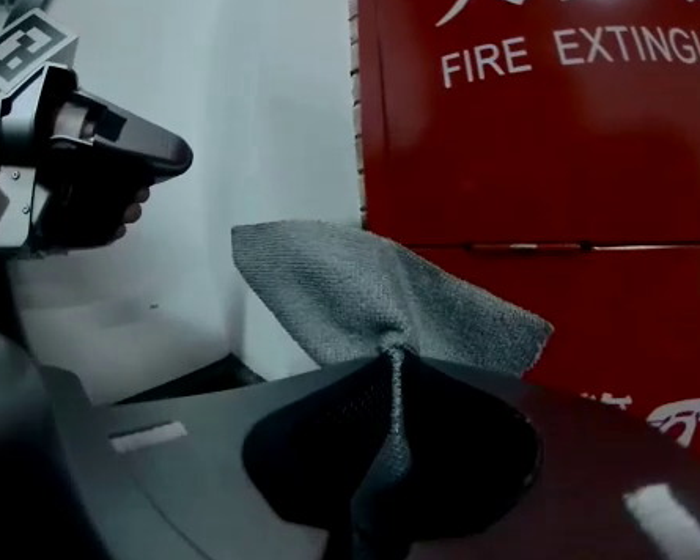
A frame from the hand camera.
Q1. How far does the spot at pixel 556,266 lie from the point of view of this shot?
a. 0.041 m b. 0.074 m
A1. b

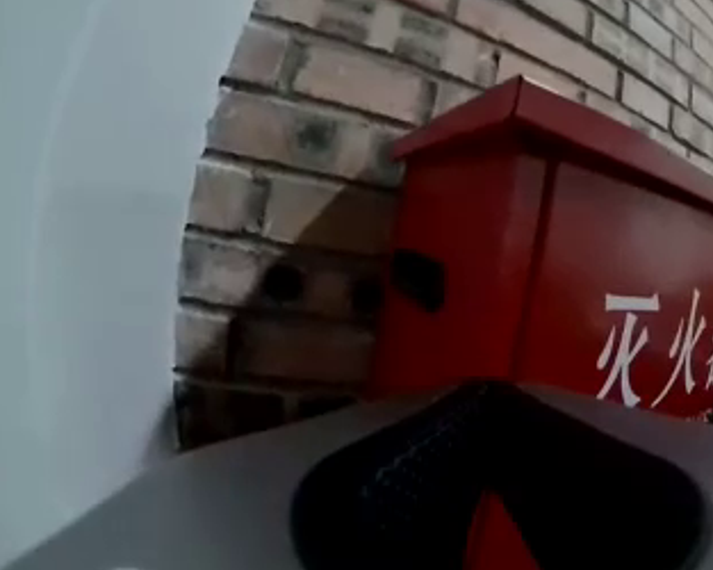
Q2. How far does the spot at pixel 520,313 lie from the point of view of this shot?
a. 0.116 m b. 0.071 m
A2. a

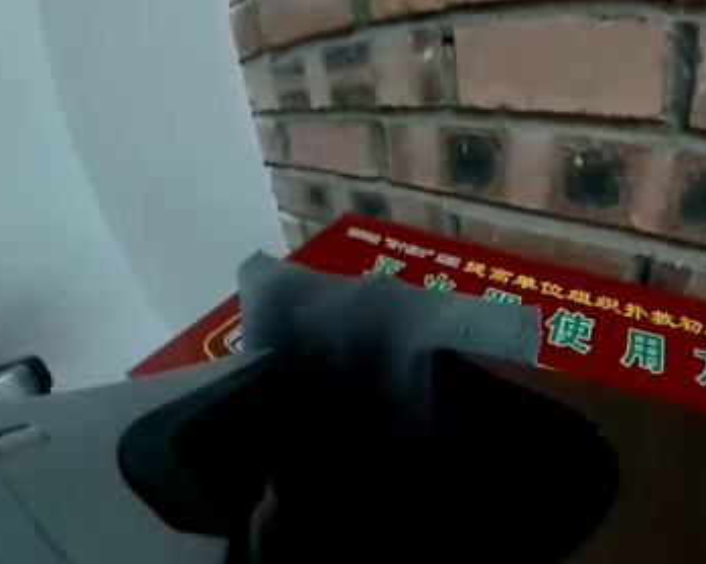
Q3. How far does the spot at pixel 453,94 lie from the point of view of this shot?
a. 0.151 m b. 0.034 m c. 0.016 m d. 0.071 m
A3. a

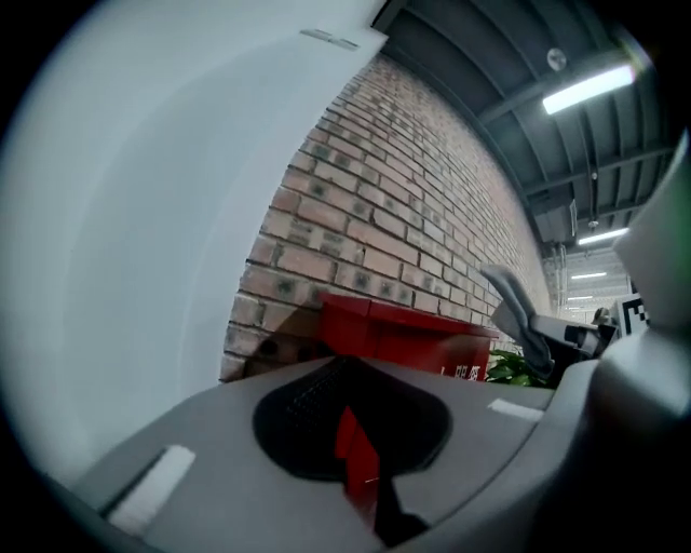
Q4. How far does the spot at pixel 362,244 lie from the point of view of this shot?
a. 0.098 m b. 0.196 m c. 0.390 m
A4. c

